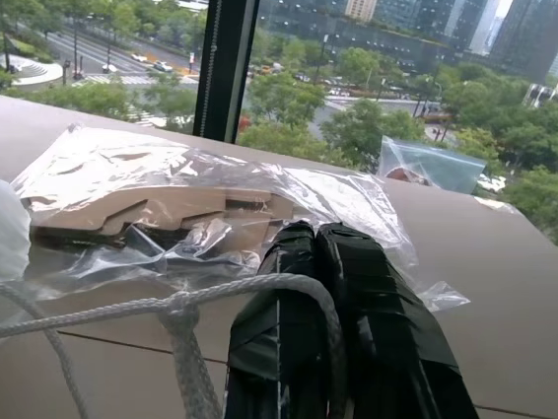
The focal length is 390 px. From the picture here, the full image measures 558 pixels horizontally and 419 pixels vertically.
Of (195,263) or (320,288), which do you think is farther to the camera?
(195,263)

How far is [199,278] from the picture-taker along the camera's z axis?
26.6 centimetres

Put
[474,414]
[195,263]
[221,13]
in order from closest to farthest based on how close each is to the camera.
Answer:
1. [474,414]
2. [195,263]
3. [221,13]

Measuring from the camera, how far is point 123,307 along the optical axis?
0.087 m

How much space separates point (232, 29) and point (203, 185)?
0.614 m

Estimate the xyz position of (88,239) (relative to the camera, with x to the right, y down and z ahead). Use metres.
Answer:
(-0.160, 0.025, 0.325)

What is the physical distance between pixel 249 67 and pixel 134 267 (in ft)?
2.409

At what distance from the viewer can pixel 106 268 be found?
1.007 ft

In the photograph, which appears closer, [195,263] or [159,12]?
[195,263]

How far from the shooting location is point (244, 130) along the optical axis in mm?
990

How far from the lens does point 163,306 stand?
0.242ft

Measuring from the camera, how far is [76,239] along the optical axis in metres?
0.324

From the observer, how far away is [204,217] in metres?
0.308

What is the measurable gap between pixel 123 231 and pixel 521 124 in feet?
3.349

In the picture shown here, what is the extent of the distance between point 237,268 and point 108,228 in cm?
13.1

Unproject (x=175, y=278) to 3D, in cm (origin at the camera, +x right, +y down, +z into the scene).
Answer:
(-6.9, 4.6, 26.3)

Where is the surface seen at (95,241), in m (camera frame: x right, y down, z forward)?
(-0.154, 0.026, 0.324)

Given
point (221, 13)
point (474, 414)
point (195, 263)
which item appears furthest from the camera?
point (221, 13)

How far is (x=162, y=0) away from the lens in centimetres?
86.5

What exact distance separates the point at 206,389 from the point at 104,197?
0.258 metres

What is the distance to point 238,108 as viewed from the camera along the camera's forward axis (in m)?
0.938

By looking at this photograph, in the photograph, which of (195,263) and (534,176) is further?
(534,176)

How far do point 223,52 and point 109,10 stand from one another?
0.981 feet
